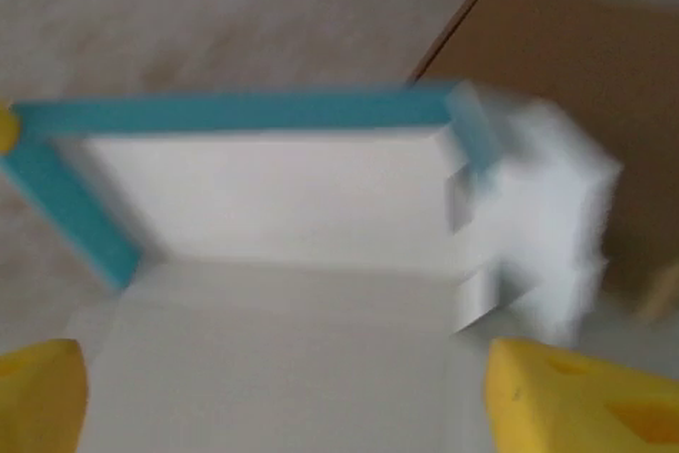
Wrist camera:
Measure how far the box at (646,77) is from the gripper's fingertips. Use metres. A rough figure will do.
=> ~0.26 m
